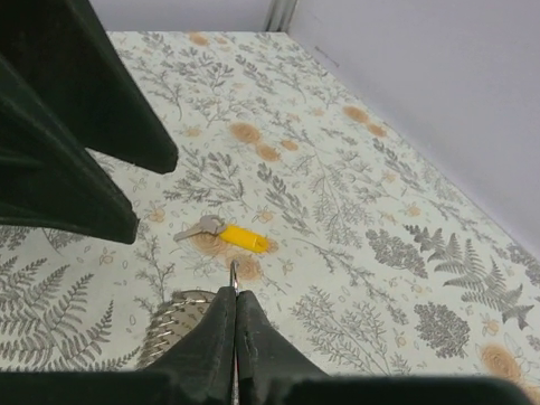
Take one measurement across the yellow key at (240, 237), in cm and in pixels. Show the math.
Actual size: about 4.2 cm
Opposite edges: (224, 231), (267, 247)
Apparent size = sqrt((267 - 224)^2 + (247 - 231)^2) = 46 px
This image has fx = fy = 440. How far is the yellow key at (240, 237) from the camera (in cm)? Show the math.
Distance from the camera = focal length * actual size / apparent size = 440 * 4.2 / 46 = 40.2 cm
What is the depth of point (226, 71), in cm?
60.4
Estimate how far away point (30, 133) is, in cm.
11.7
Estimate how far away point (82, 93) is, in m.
0.166
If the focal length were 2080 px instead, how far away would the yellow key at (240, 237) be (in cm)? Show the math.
Distance from the camera = focal length * actual size / apparent size = 2080 * 4.2 / 46 = 189.9 cm
